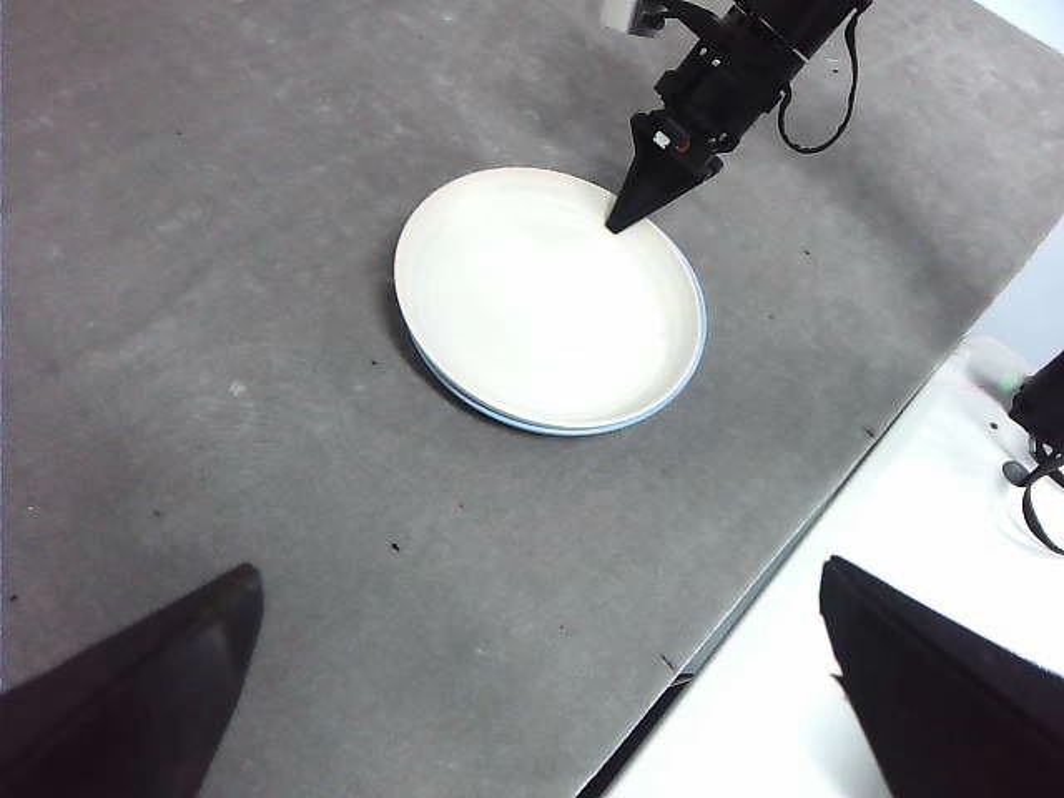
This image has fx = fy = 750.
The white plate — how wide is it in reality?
about 212 mm
